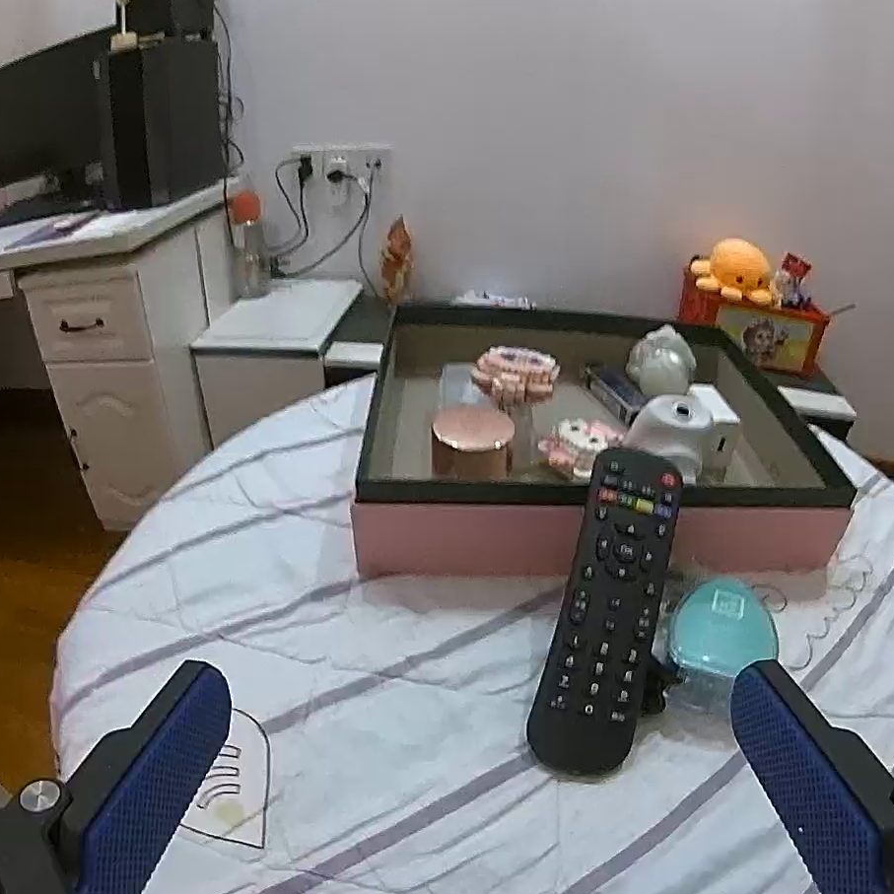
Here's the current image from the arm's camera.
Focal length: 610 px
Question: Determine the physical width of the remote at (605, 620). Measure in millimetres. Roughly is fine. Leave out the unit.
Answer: 42

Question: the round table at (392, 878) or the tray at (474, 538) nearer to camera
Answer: round table

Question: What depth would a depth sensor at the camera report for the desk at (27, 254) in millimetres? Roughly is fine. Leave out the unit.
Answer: 870

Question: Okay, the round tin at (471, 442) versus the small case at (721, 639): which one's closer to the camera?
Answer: small case

